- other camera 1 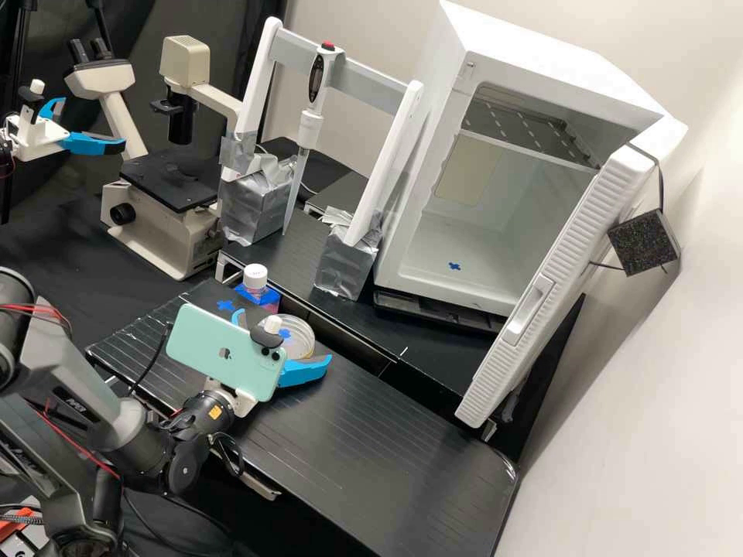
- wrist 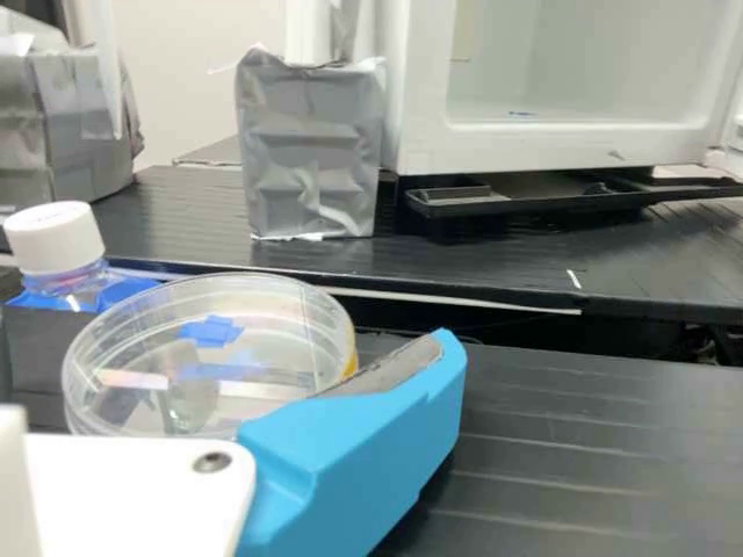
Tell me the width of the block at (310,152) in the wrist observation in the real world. 9.3 cm
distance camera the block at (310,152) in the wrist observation 33.8 cm
